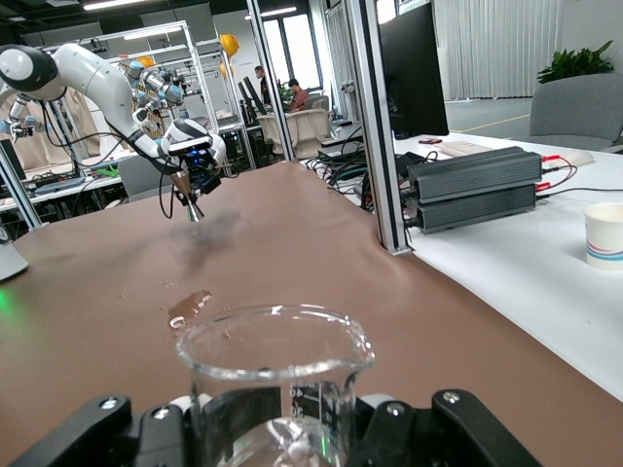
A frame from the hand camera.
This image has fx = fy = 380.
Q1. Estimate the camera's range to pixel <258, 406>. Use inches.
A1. 4.1

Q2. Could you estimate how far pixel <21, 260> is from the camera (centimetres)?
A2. 108.1

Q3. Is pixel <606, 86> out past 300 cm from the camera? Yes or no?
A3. no

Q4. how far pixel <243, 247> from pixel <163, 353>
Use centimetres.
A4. 36.6

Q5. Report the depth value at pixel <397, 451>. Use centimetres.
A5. 9.6

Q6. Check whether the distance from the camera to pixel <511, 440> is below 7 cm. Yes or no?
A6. no

